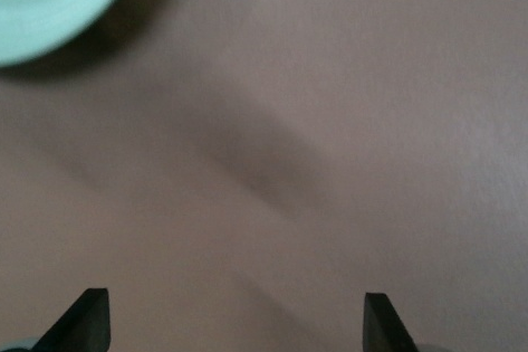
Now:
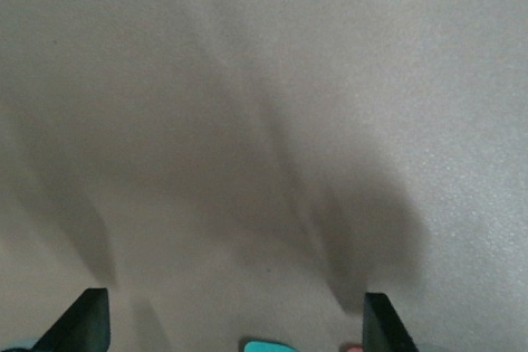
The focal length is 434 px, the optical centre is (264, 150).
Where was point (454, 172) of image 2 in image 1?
out of view
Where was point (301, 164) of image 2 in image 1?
out of view
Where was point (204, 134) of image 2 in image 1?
out of view
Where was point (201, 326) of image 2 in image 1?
out of view
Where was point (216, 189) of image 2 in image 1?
out of view
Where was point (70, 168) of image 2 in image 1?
out of view
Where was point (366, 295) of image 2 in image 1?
on the gripper
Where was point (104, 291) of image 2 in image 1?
on the gripper
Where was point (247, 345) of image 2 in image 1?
out of view
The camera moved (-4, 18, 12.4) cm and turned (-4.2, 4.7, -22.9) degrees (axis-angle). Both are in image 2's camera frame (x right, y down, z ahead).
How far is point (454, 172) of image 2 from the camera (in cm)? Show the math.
In image 1: out of view, so can't triangulate
Depth ~ 14.1 cm
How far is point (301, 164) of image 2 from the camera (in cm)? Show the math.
In image 1: out of view, so can't triangulate
Depth ~ 14.8 cm
